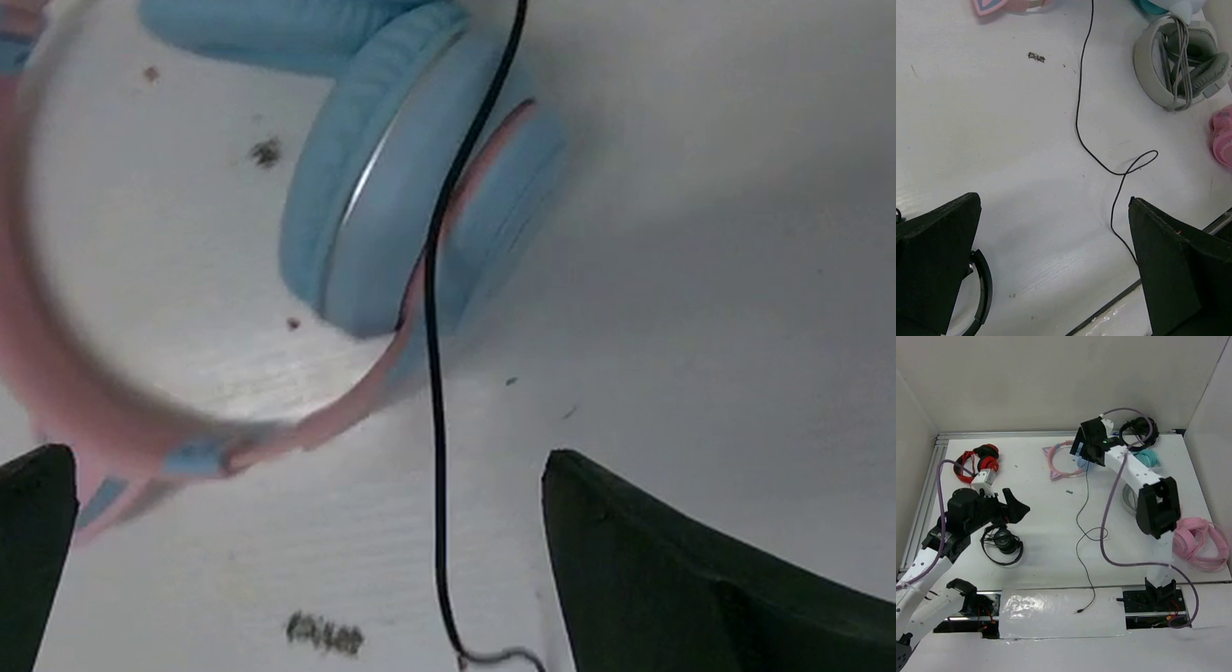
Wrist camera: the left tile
gripper advance to level with the headphones near (373, 172): 7.0 centimeters
required lateral move for the headphones near (373, 172): Right
